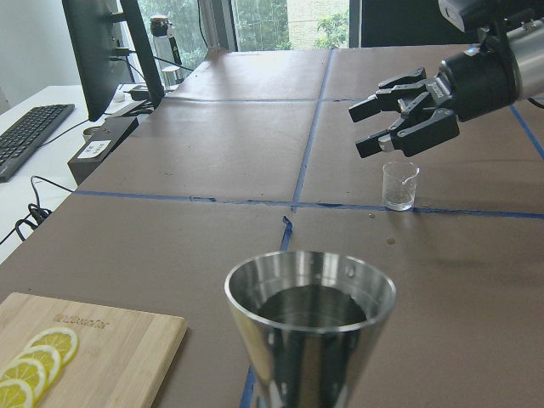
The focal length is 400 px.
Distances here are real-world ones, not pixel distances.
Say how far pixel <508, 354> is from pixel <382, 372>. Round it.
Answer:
Roughly 13 cm in a straight line.
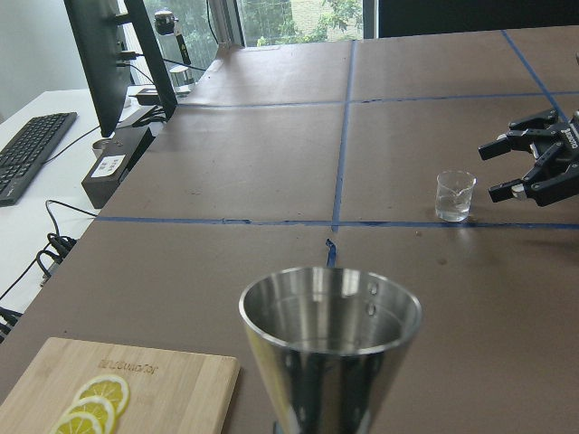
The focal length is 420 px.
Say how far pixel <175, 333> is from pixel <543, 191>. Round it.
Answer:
Roughly 47 cm in a straight line.
